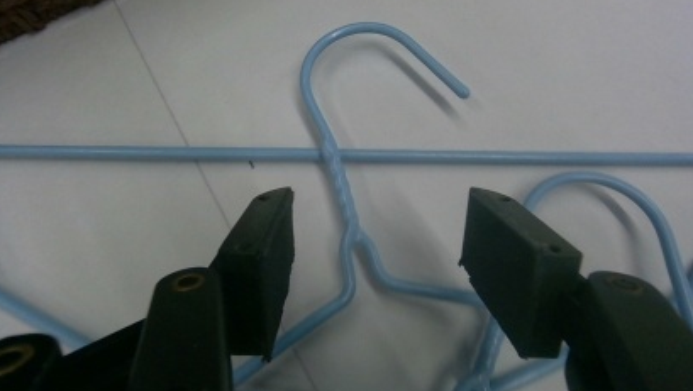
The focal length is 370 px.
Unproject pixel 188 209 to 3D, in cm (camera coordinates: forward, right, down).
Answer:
(13.7, -5.9, 0.5)

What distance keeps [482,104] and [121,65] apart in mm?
151

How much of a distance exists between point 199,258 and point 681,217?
0.571 feet

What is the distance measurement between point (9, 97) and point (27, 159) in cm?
3.1

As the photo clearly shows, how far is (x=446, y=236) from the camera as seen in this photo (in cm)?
13.2

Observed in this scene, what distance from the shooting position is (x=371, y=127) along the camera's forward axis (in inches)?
5.67

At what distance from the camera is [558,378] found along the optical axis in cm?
11.8

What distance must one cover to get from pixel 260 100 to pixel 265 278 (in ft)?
0.32

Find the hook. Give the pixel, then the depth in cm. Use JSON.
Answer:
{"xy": [370, 29], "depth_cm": 15.5}

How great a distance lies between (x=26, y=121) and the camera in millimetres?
149

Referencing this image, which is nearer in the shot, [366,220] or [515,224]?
[515,224]

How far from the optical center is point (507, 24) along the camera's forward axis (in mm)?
155

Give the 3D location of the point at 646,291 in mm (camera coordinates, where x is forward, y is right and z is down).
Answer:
(64, 53, 17)

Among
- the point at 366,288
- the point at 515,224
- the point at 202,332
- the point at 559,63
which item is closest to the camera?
the point at 202,332

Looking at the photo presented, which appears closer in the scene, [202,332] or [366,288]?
[202,332]

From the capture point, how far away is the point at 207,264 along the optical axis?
13.1 centimetres

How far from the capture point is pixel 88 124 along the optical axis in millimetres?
148

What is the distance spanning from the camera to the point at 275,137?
144 mm
